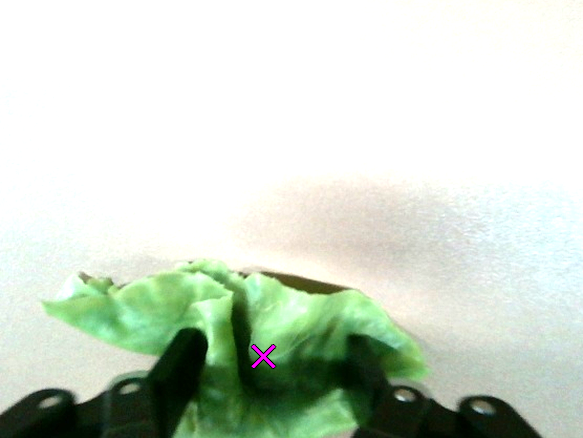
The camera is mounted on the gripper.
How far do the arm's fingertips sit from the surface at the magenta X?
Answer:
I estimate 3.7 cm.
